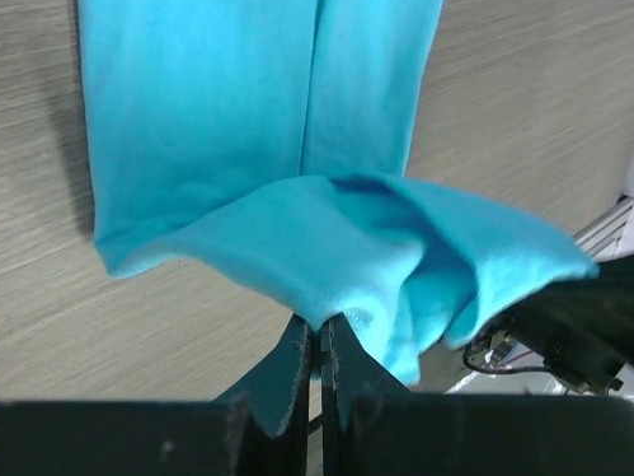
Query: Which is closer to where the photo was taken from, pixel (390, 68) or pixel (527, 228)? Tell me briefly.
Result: It looks like pixel (527, 228) is nearer.
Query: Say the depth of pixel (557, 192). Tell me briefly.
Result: Pixel (557, 192) sits about 22.5 in away.
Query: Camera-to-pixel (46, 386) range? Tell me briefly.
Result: 10.4 in from the camera.
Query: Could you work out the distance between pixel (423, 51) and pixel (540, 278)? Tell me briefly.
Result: 6.5 in
